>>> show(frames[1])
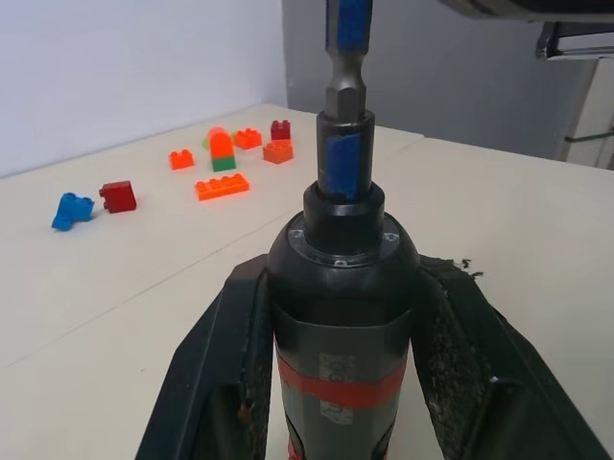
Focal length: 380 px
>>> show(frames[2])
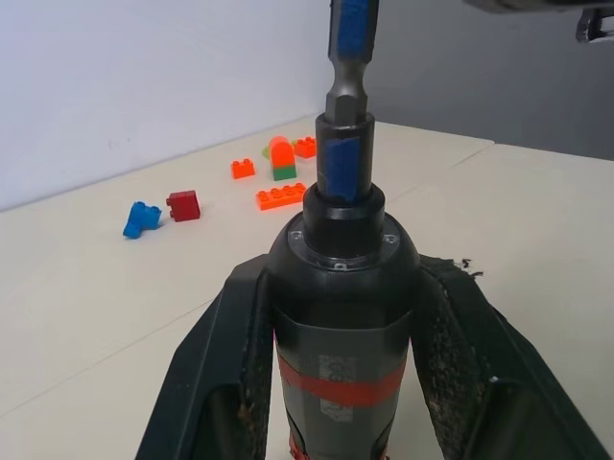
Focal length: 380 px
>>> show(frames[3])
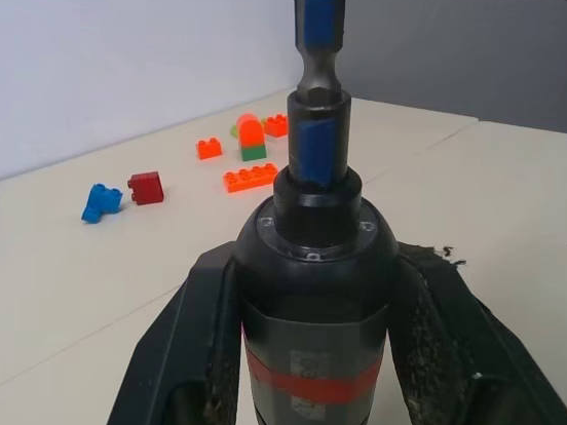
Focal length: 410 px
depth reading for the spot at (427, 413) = 69 millimeters
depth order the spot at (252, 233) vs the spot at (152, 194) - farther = the spot at (152, 194)
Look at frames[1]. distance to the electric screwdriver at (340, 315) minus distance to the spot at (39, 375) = -160 millimeters
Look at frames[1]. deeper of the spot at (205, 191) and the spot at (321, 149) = the spot at (205, 191)
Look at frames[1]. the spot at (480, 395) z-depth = 61 millimeters
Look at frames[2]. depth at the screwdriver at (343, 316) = 74 millimeters
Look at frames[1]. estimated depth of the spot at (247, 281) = 77 millimeters
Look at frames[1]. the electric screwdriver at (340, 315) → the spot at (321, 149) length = 32 millimeters
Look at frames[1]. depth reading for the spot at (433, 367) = 75 millimeters
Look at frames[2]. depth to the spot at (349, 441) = 93 millimeters
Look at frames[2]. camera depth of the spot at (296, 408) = 94 millimeters
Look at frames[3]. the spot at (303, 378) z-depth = 83 millimeters
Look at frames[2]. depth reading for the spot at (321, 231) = 74 millimeters
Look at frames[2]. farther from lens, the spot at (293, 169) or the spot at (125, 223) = the spot at (293, 169)
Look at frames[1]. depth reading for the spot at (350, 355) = 77 millimeters
